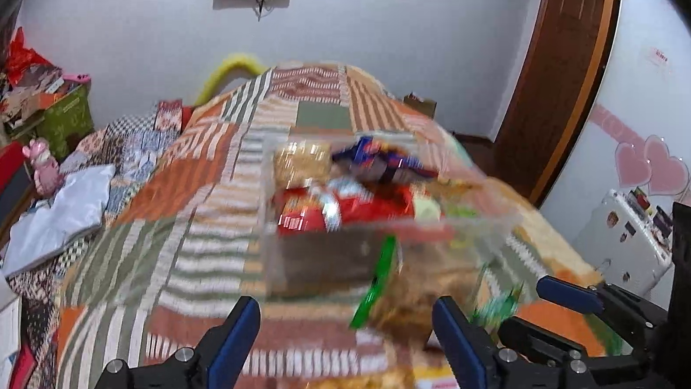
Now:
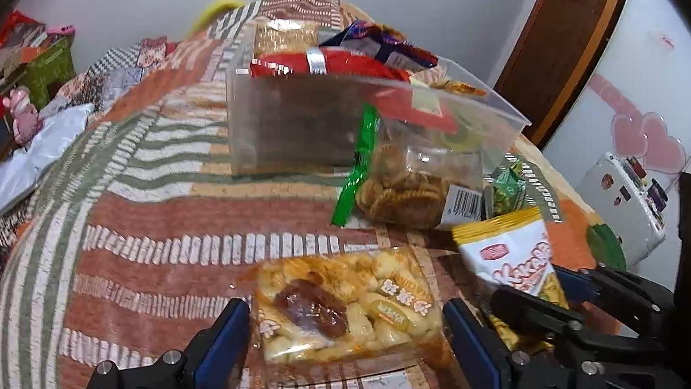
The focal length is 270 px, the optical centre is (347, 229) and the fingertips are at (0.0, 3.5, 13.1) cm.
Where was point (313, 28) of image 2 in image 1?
[325, 150]
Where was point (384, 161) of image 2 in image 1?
[395, 287]
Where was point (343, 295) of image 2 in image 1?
out of view
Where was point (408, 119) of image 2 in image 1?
[413, 243]
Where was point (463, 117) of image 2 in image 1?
[461, 230]
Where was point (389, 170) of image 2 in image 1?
[399, 294]
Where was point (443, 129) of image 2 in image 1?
[444, 240]
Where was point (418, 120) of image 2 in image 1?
[421, 240]
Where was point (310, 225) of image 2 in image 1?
[334, 343]
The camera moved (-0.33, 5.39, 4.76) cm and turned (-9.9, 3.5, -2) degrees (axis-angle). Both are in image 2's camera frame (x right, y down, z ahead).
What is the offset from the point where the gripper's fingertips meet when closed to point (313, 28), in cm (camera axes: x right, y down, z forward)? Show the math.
Match in image 1: (325, 150)
Lens distortion: too large to triangulate
Depth by eye: about 18.1 cm
Right of the camera: about -2.8 cm
Down from the camera: about -17.0 cm
From the fingertips = (right, down, depth) - fingertips = (-2.8, -17.0, 18.1) - (0.0, 3.5, 13.1) = (-2.8, -20.5, 5.0) cm
Would the fingertips close on that exact spot? no
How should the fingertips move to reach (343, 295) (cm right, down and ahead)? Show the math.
Match in image 1: out of view, so can't triangulate
Depth by eye: about 10.1 cm
Right of the camera = (x - centre x) * depth / focal length = (343 - 347) * 10.1 / 270 = -0.1 cm
Down from the camera = (y - centre y) * depth / focal length = (295 - 229) * 10.1 / 270 = 2.5 cm
From the fingertips = (right, down, depth) - fingertips = (-0.1, 2.5, 10.1) - (0.0, 3.5, 13.1) = (-0.1, -1.0, -3.0) cm
Would the fingertips close on that exact spot? maybe
